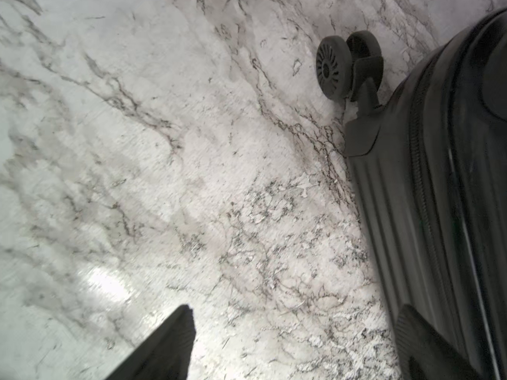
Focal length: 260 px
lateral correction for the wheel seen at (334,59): right
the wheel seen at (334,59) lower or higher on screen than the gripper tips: higher
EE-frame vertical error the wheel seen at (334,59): 7.0 cm up
